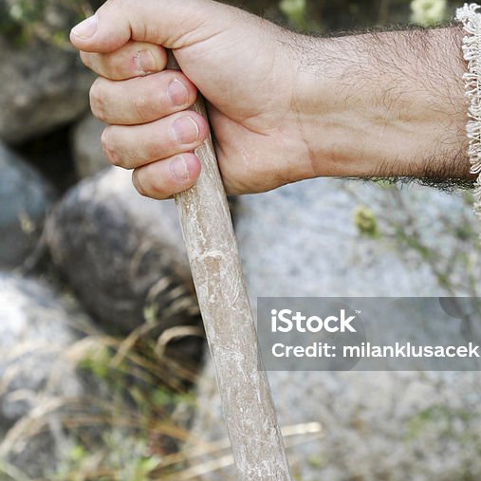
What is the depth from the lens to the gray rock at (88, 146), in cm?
329.3
